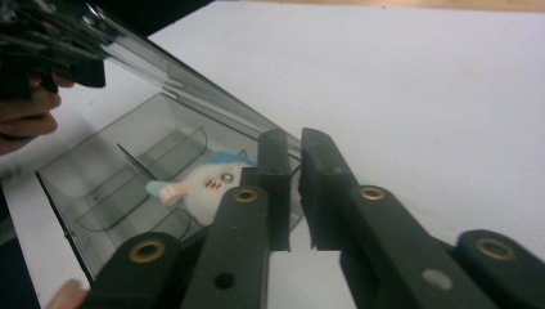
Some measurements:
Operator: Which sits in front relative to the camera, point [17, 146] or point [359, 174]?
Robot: Point [359, 174]
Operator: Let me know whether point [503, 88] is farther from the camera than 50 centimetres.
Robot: No
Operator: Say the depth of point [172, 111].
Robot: Approx. 27.6 centimetres
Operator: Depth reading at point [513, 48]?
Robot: Approx. 26.7 centimetres
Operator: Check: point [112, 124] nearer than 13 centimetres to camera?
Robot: No
